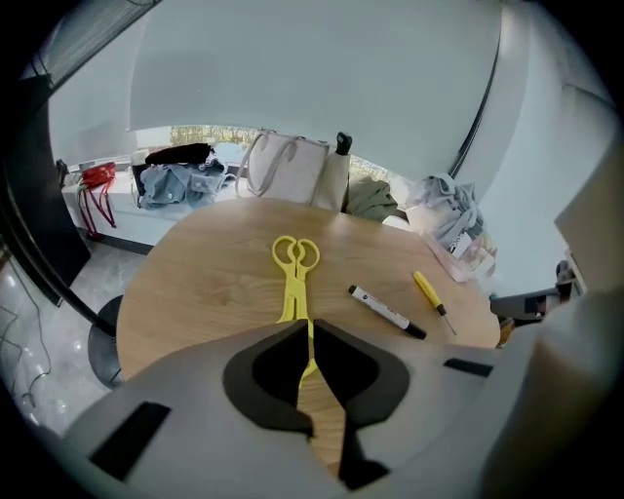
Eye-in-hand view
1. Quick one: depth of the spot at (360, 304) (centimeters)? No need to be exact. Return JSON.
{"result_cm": 21}
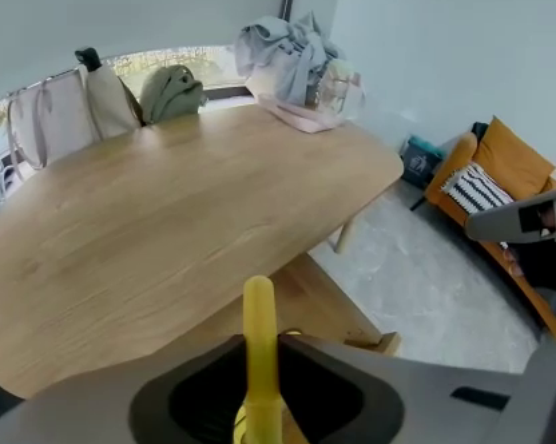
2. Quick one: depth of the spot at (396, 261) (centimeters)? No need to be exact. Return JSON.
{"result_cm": 85}
